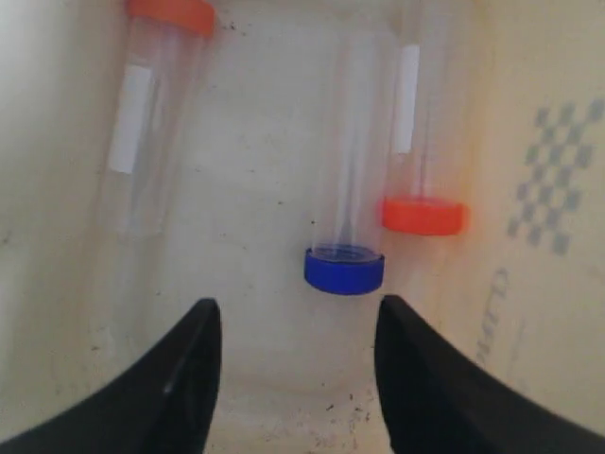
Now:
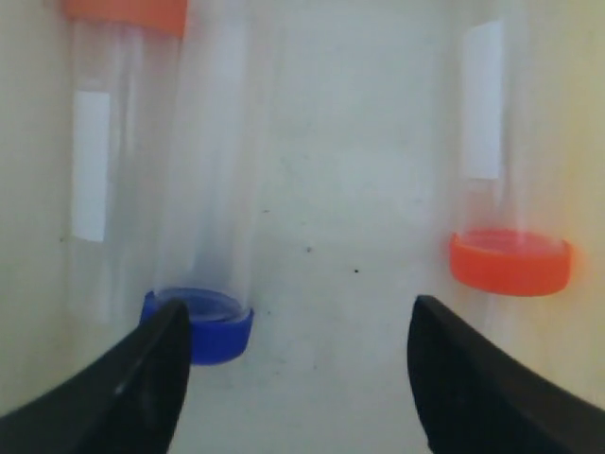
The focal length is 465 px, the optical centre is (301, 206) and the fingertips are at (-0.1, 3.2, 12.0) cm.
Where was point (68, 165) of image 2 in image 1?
[113, 117]
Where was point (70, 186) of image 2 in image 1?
[112, 132]
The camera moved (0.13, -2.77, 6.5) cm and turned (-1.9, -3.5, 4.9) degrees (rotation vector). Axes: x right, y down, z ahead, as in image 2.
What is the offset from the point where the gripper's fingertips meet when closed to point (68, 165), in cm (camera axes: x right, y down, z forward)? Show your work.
Same point in image 1: (113, 117)
Lens distortion: small
Without the rotation = (113, 117) rotated by (1.9, 3.5, -4.9) degrees = (137, 118)
Shift in x = 137 - 68 = 69 px
Pixels from centre = 137 - 301 = -164 px
Depth = (focal length · move right - pixels from centre · move ahead) / shift = (465 · 0.13 - (-164) · 6.5) / 69 = (60.45 - (-1066)) / 69 = 1126.45 / 69 = 16.3 cm
Right of the camera = (x - centre x) · depth / focal length = (68 - 301) · 16.3 / 465 = -8.2 cm
Down from the camera = (y - centre y) · depth / focal length = (165 - 206) · 16.3 / 465 = -1.4 cm
From the fingertips = (right, down, depth) - fingertips = (-8.2, -1.4, 16.3) - (-0.1, 3.2, 12.0) = (-8.1, -4.6, 4.3) cm
If I closed now, would that point be between the fingertips? no
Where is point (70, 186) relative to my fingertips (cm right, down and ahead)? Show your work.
Same point in image 1: (112, 132)
Lens distortion: small
Without the rotation = (112, 132) rotated by (1.9, 3.5, -4.9) degrees = (137, 133)
Shift in x = 137 - 70 = 67 px
Pixels from centre = 137 - 301 = -164 px
Depth = (focal length · move right - pixels from centre · move ahead) / shift = (465 · 0.13 - (-164) · 6.5) / 67 = (60.45 - (-1066)) / 67 = 1126.45 / 67 = 16.8 cm
Right of the camera = (x - centre x) · depth / focal length = (70 - 301) · 16.8 / 465 = -8.3 cm
Down from the camera = (y - centre y) · depth / focal length = (186 - 206) · 16.8 / 465 = -0.7 cm
From the fingertips = (right, down, depth) - fingertips = (-8.3, -0.7, 16.8) - (-0.1, 3.2, 12.0) = (-8.2, -3.9, 4.8) cm
If I closed now, would that point be between the fingertips? no
